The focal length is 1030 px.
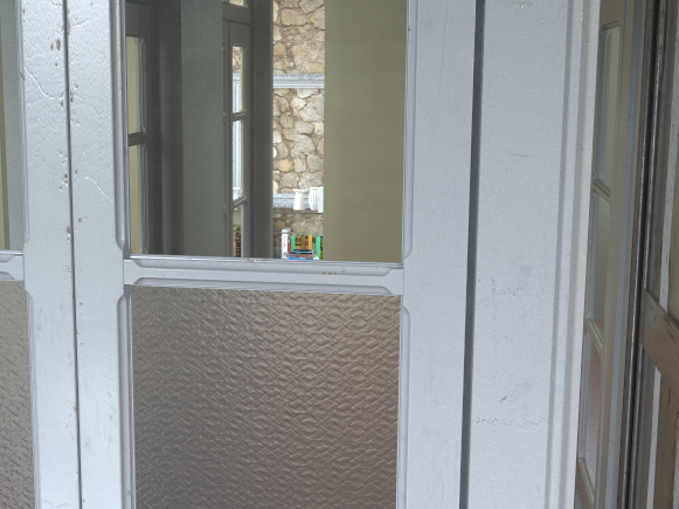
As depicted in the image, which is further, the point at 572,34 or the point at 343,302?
the point at 343,302

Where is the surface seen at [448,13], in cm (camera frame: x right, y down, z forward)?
(13, -29, 123)

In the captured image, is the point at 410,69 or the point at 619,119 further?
the point at 619,119

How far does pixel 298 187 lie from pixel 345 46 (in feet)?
0.61

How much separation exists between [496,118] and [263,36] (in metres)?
0.30

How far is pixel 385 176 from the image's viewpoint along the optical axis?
1.29 meters

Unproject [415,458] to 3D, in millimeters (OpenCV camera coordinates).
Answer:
(96, 260, 1337)

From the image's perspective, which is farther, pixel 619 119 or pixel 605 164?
pixel 605 164

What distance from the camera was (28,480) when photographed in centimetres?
142

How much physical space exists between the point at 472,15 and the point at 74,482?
807mm

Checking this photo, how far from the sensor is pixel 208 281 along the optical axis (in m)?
1.33

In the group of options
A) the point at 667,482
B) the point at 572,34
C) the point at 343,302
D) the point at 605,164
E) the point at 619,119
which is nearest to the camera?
the point at 572,34

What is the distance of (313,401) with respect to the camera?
4.45 feet

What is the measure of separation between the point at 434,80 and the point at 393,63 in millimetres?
56

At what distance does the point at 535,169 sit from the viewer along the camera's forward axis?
4.09 feet

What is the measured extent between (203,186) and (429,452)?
17.5 inches

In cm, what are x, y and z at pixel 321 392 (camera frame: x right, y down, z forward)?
(-2, 18, 135)

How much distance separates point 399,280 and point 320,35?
12.5 inches

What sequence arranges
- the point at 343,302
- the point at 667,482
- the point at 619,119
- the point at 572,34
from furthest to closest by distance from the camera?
the point at 619,119 > the point at 667,482 > the point at 343,302 > the point at 572,34

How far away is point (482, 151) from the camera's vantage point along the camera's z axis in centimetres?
125

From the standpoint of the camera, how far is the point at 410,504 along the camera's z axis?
1.35m

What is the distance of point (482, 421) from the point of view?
1.31m

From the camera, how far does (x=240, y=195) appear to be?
4.33 feet
